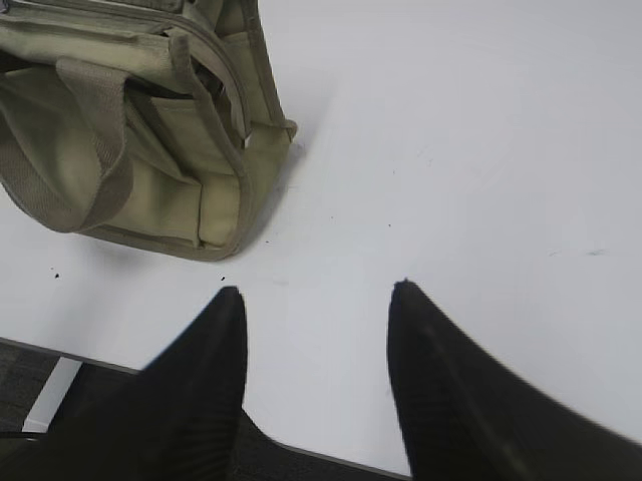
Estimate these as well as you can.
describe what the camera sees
An olive-green fabric bag with a strap sits at the upper left of a mostly empty white table, with two dark gripper fingers reaching in from the bottom.
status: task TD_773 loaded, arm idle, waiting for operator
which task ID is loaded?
TD_773
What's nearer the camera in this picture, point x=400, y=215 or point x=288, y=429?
That would be point x=288, y=429.
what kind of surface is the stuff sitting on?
It's on a plain white tabletop with a few small dark marks.
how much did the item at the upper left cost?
Can't tell the price from a photo.
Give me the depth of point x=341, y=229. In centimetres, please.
Around 39.5 cm.
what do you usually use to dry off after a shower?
A towel
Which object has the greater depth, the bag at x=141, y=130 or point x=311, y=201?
Point x=311, y=201 is more distant.
